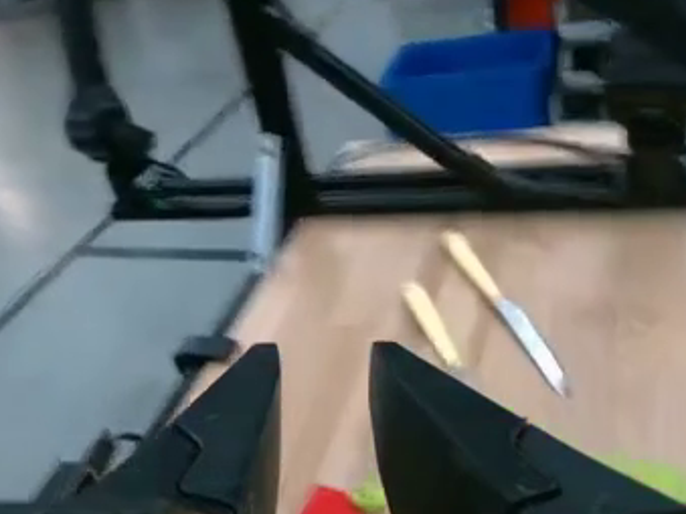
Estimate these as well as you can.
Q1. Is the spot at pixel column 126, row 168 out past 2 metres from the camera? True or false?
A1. false

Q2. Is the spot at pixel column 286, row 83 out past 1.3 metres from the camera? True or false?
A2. false

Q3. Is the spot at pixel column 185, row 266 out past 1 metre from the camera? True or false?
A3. true

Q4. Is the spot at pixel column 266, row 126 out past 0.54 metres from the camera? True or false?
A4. true

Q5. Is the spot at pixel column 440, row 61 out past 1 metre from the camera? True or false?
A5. true

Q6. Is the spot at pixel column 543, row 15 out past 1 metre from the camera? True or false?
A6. true

